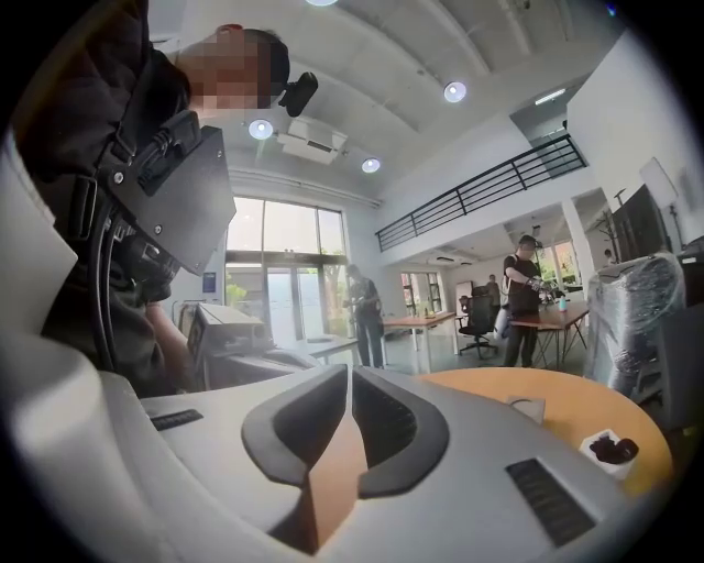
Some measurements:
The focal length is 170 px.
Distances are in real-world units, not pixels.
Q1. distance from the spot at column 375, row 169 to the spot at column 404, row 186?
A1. My estimate is 1.34 m.

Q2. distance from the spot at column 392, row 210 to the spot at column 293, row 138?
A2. My estimate is 4.29 m.

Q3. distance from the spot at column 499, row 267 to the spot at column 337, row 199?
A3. My estimate is 7.95 m.

